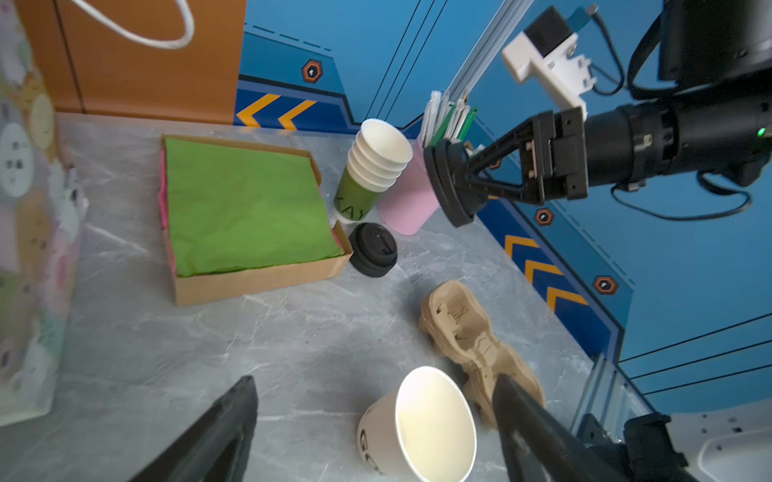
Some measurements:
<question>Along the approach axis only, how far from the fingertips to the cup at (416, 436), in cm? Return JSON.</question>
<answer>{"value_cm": 11.5}</answer>
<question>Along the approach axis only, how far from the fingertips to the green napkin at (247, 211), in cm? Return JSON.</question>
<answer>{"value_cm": 26.4}</answer>
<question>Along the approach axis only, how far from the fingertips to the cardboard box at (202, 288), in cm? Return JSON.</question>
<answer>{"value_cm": 17.0}</answer>
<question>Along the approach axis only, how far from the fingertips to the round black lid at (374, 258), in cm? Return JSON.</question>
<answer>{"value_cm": 30.9}</answer>
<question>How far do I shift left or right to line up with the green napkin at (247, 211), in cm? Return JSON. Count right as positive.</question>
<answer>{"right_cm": -16.8}</answer>
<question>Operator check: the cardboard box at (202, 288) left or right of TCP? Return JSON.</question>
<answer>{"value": "left"}</answer>
